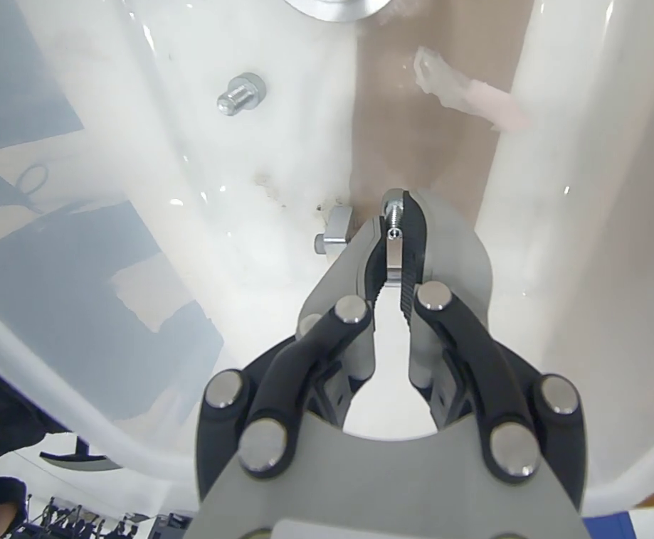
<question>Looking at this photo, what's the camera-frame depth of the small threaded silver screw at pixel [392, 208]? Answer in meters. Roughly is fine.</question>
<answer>Roughly 0.12 m from the viewpoint.</answer>
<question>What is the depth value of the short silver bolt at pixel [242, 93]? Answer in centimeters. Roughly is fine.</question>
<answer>Somewhere near 12 cm.</answer>
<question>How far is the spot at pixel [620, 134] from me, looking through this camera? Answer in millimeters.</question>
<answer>111 mm or so.</answer>
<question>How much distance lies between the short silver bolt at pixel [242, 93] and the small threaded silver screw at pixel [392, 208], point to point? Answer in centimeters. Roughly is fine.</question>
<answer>Close to 7 cm.</answer>
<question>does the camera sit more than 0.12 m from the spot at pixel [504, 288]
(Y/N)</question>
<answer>Y</answer>
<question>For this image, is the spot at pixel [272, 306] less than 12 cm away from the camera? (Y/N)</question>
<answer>N</answer>
